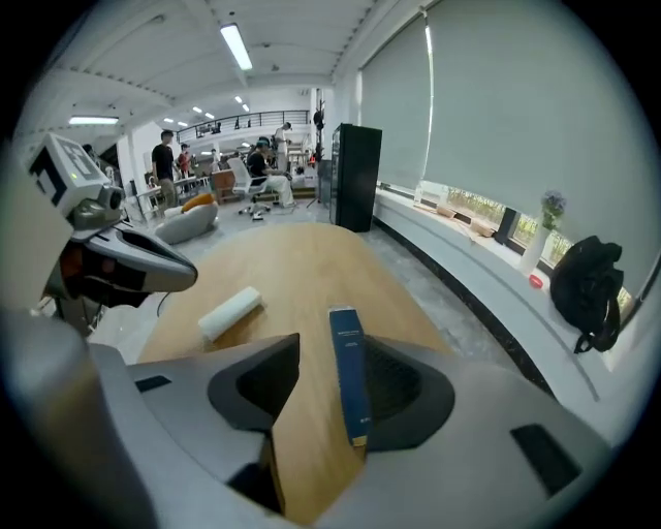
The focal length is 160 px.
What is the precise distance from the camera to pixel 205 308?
0.783 ft

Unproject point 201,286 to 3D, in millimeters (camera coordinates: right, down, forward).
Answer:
(-286, 56, 286)

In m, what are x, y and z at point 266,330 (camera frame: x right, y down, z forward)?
(-0.098, 0.104, 0.217)

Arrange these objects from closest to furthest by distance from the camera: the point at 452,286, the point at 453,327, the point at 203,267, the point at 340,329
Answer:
1. the point at 340,329
2. the point at 203,267
3. the point at 453,327
4. the point at 452,286

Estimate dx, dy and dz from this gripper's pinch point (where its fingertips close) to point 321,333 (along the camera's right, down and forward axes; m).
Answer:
(-0.007, 0.053, 0.113)

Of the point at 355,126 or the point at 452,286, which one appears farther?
the point at 355,126

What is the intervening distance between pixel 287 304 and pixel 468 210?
138.8 centimetres

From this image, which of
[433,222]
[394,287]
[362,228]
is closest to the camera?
[394,287]

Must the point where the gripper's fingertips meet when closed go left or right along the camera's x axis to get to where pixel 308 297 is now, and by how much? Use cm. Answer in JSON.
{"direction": "left", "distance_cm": 3.5}

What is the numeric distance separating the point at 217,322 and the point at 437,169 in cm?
162.7

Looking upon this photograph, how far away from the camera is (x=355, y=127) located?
43.44 inches

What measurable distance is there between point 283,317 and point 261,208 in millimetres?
2614

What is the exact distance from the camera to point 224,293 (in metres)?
0.275

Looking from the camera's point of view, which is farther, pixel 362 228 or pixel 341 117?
pixel 341 117

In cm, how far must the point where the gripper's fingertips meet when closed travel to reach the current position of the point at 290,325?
14.1

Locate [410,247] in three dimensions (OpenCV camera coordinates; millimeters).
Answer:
(717, -127, 1325)

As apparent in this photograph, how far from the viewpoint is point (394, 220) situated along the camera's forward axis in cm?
151.7

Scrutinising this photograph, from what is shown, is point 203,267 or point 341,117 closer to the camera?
point 203,267

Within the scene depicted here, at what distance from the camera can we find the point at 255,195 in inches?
91.17

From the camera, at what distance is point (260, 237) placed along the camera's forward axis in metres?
0.499

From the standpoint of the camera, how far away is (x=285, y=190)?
238.1cm

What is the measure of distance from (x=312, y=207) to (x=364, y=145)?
1.526 meters

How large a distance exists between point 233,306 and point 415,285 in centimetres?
104.0

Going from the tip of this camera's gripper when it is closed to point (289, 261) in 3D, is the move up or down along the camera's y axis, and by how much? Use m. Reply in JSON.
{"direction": "up", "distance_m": 0.052}

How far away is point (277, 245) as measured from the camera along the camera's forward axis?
0.452 m

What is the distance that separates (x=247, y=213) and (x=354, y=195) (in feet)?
6.020

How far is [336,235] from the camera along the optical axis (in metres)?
0.521
